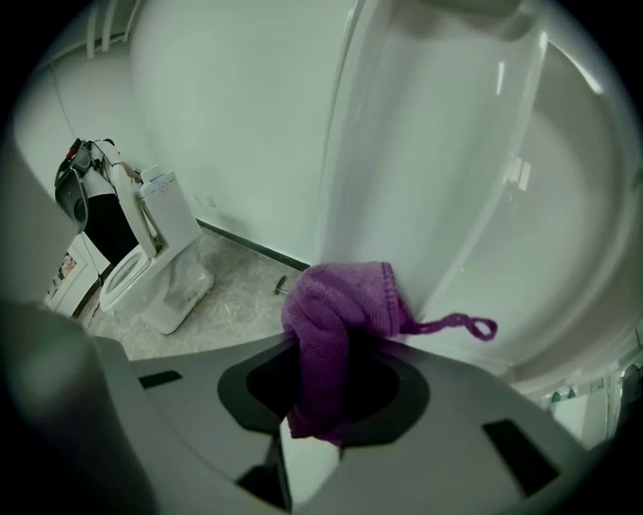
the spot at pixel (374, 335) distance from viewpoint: 9 centimeters
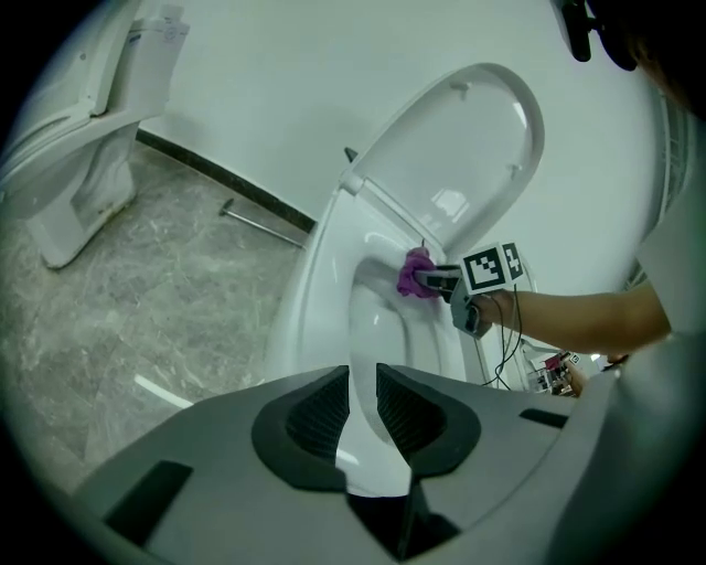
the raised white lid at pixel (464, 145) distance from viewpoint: 30 centimeters
